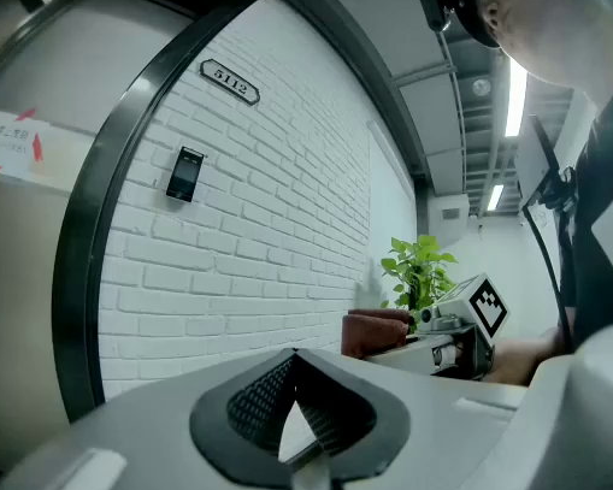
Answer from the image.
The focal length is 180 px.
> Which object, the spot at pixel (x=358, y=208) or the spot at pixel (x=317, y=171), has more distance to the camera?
the spot at pixel (x=358, y=208)
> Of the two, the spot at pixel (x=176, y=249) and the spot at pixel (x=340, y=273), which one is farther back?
the spot at pixel (x=340, y=273)
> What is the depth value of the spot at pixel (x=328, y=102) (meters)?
about 1.086 m
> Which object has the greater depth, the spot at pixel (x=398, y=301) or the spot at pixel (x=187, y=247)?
the spot at pixel (x=398, y=301)
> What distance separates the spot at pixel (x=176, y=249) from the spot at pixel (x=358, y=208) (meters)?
about 1.135 m
